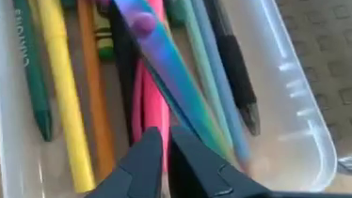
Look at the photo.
**Please tell me the depth of the spot at (115,116) as seen from the camera.
A. 223 millimeters
B. 145 millimeters
C. 345 millimeters
D. 533 millimeters**
B. 145 millimeters

**How much distance separates the camera from the pink pen at (155,109)?
A. 248 millimeters
B. 452 millimeters
C. 136 millimeters
D. 75 millimeters**
C. 136 millimeters

**At what distance from the camera does the spot at (28,102) appear?
A. 73 millimeters
B. 278 millimeters
C. 142 millimeters**
C. 142 millimeters

**Is it the case that the spot at (119,147) is closer to the camera than the spot at (151,131)?
A. Yes
B. No**
B. No

**Under 400 millimeters from the camera, the spot at (286,127)?
A. Yes
B. No**
A. Yes

